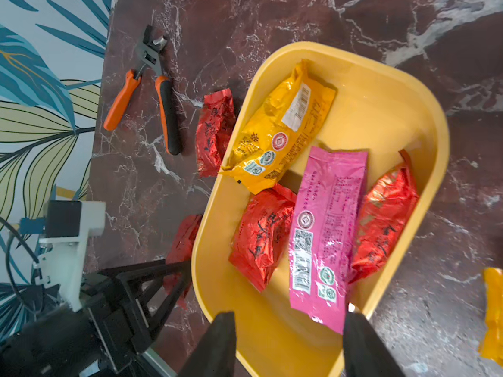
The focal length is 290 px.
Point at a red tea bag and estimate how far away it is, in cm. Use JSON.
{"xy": [215, 125], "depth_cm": 32.0}
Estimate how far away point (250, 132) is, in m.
0.251
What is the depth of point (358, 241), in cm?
20.4
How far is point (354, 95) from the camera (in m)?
0.263
